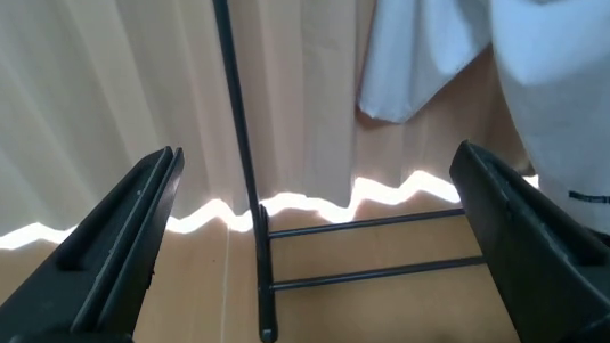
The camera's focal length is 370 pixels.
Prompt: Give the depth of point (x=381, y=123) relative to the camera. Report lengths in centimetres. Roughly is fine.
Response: 98

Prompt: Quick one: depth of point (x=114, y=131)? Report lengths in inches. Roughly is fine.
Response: 36

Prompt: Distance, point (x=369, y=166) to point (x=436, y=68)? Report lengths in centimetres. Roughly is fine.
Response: 39

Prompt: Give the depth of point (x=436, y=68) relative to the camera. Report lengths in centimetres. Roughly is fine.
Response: 76

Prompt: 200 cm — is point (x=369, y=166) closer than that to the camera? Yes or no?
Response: Yes.

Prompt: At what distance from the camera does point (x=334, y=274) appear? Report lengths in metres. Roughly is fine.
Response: 0.94

